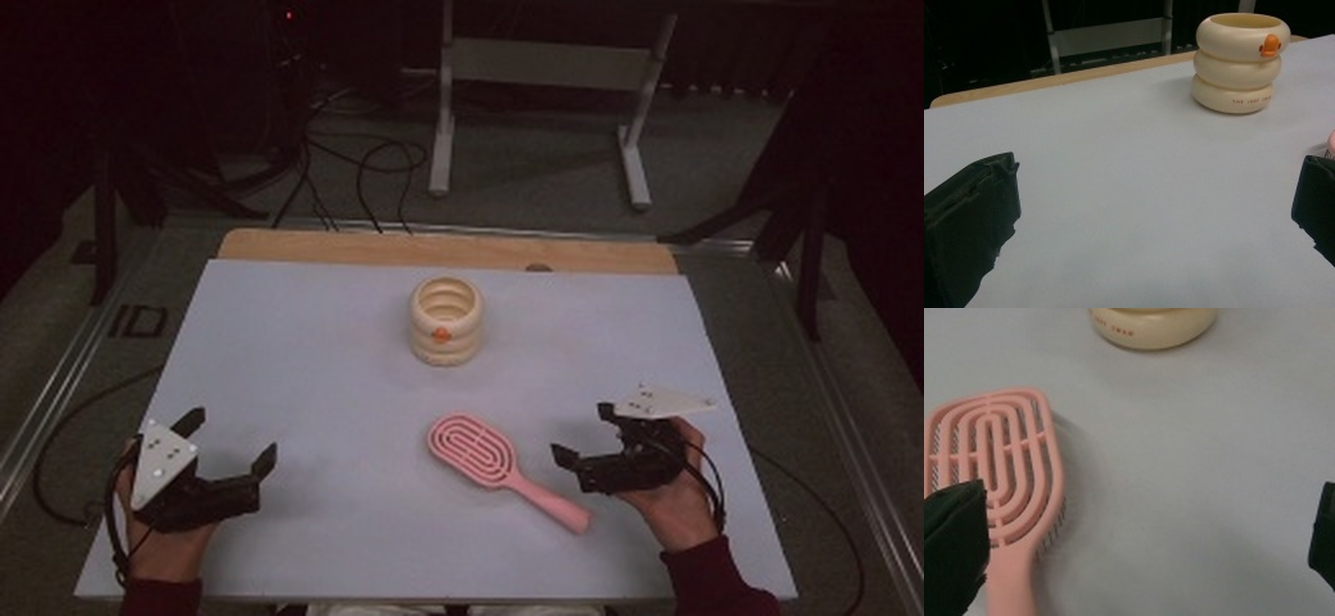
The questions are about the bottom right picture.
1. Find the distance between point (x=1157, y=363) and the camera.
11.4 in
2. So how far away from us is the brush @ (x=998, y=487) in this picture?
7.4 in
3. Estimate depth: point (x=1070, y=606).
7.1 in
